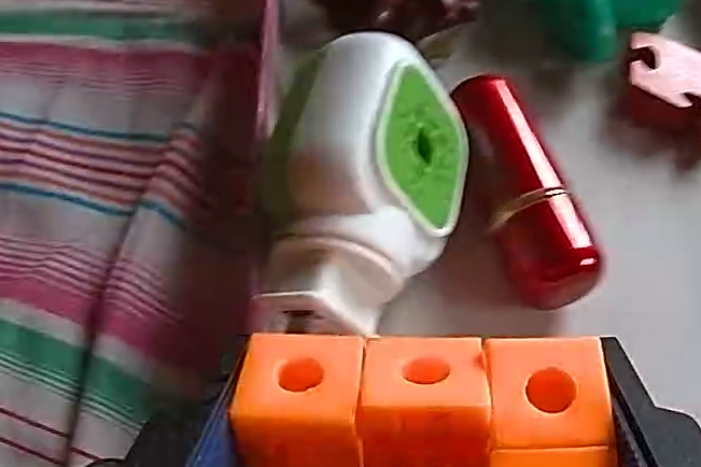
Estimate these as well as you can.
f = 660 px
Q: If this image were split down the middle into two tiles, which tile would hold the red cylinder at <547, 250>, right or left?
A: right
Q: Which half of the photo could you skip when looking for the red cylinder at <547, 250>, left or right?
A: left
